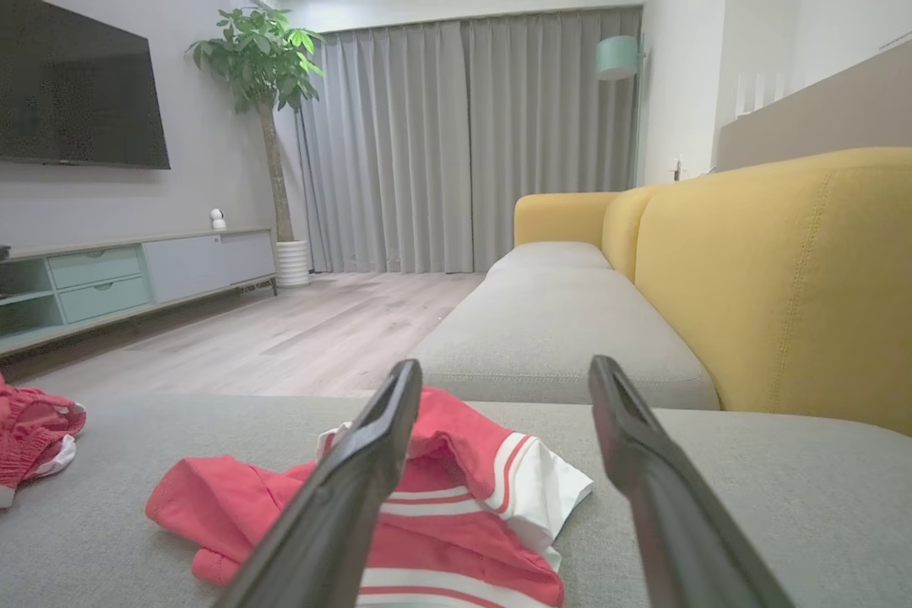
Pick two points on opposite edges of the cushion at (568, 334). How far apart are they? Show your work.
Actual size ~ 50.6 cm
Edge pixels: (434, 330), (681, 339)
Size in pixels = sqrt((681 - 434)**2 + (339 - 330)**2) = 247 px
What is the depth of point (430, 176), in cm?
379.9
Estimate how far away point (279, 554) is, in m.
0.062
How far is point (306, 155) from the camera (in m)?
3.849
